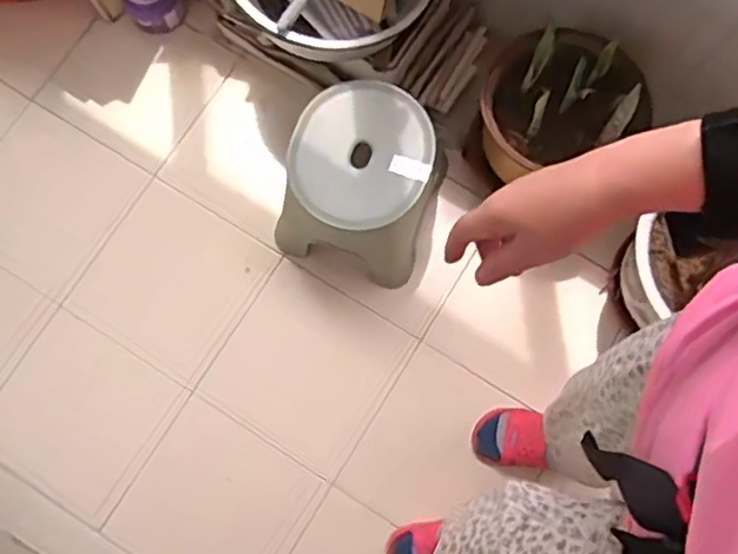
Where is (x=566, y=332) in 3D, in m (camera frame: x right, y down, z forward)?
(0.367, 0.104, 1.301)

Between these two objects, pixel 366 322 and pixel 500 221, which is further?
pixel 366 322

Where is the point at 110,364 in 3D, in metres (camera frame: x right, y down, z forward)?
(-0.471, 0.160, 1.274)

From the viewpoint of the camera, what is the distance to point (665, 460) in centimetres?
42.3

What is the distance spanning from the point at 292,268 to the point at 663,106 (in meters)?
0.751

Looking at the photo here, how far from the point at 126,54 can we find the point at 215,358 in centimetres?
65.0

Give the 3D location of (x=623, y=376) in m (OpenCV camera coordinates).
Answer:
(0.221, 0.087, 0.608)

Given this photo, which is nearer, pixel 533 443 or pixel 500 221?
pixel 500 221

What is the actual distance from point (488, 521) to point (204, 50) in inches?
43.52

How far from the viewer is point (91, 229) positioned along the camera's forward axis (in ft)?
4.422

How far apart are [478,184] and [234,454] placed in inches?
26.79

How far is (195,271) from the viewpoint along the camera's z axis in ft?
4.353

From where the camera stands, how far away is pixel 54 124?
4.553ft

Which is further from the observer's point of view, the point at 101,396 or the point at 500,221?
the point at 101,396

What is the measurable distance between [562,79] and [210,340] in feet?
2.531

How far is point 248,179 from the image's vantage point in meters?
1.377

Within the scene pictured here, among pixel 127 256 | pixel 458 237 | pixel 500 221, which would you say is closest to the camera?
pixel 500 221

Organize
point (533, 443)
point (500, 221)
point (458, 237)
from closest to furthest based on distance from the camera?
point (500, 221)
point (458, 237)
point (533, 443)

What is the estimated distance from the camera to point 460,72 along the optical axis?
1.396 meters

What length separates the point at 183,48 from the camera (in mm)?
1421

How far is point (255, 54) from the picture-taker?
1.368 metres

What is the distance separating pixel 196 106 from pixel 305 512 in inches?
32.00

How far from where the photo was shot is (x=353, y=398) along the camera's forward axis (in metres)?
1.267
